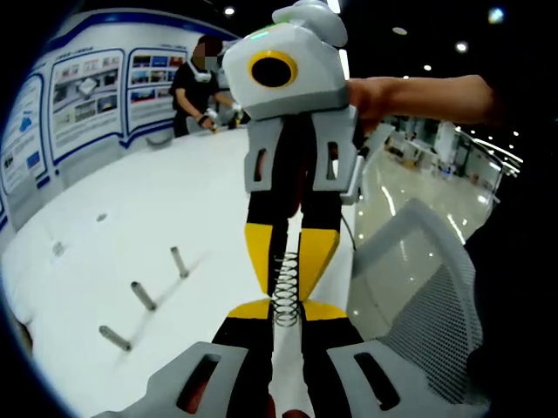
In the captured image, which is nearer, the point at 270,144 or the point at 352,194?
the point at 352,194

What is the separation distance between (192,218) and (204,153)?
0.521 metres

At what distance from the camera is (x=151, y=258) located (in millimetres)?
264

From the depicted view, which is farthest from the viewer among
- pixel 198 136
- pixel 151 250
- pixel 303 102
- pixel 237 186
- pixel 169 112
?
pixel 169 112

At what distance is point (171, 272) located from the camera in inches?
9.88

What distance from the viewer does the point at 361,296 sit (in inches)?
10.38

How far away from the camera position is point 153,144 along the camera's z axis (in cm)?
80.2

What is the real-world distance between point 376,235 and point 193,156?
76.9cm

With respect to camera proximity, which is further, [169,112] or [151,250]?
[169,112]

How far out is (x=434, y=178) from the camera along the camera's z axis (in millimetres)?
3728

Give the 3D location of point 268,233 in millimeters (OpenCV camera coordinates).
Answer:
(-8, 12, 111)

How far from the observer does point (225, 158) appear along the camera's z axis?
0.735 m

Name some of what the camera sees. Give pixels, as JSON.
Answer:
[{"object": "spring", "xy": [286, 292]}, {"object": "mesh chair", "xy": [418, 288]}]

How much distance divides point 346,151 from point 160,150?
106.0cm

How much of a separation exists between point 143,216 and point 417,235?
1.822 ft

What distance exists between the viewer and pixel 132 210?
0.367 meters

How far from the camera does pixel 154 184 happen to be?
0.492 m

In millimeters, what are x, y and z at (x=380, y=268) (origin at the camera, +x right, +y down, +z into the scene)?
(166, 93, 271)
